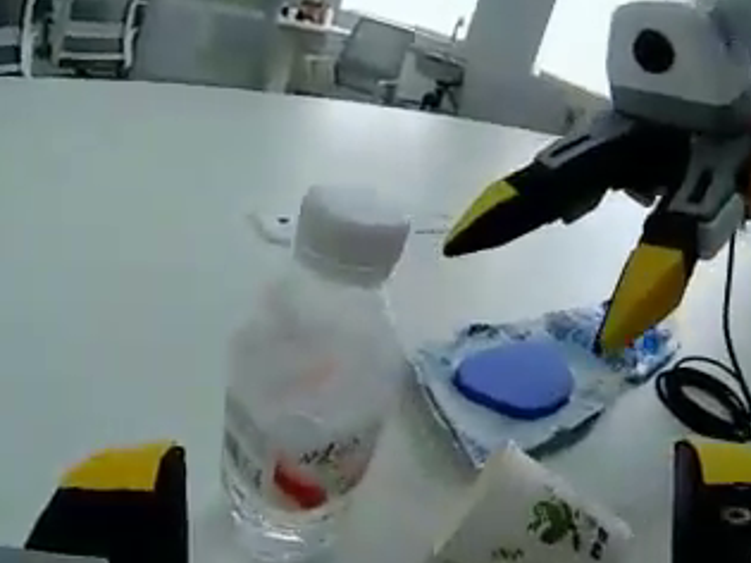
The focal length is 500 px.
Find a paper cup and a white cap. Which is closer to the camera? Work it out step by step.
Paper cup: at (528, 533), depth ≈ 19.4 cm
White cap: at (354, 232), depth ≈ 13.6 cm
Depths: 13.6 < 19.4
Answer: white cap
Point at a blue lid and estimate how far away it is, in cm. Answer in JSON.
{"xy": [518, 378], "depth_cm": 36.9}
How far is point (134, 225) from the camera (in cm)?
40.4
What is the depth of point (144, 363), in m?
0.272
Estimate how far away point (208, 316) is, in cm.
33.7
